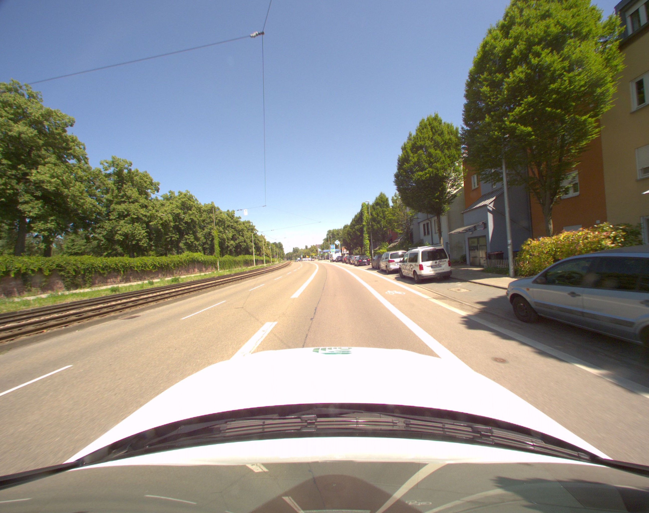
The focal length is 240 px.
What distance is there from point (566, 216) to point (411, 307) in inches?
469

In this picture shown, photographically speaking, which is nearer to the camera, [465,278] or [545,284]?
[545,284]

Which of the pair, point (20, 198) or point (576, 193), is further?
point (20, 198)

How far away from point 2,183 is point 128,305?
18299 mm

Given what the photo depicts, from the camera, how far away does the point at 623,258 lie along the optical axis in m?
3.53

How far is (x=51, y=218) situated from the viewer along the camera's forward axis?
22.4m

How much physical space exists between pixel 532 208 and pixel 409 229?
552 inches

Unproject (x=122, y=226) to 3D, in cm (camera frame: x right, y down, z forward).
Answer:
(-2477, -338, 2906)

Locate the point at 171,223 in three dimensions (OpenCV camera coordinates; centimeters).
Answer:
(-2291, -449, 3520)

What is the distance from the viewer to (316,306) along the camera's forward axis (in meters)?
7.68

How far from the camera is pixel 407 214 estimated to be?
91.5 feet

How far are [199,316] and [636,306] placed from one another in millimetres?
9349

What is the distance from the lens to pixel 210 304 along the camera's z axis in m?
10.2

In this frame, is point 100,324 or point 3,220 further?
point 3,220

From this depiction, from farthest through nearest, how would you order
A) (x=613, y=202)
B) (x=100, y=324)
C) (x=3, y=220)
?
(x=3, y=220) > (x=613, y=202) > (x=100, y=324)

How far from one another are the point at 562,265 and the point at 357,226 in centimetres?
4562

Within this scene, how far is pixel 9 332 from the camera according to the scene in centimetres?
755

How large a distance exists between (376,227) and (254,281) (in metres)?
23.8

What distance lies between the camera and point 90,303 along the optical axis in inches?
539

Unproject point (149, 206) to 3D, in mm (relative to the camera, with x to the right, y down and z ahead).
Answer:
(-23864, -6418, 32317)

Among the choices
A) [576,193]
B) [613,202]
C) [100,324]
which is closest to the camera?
[100,324]

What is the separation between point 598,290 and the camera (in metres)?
3.75

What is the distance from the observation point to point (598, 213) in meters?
11.2
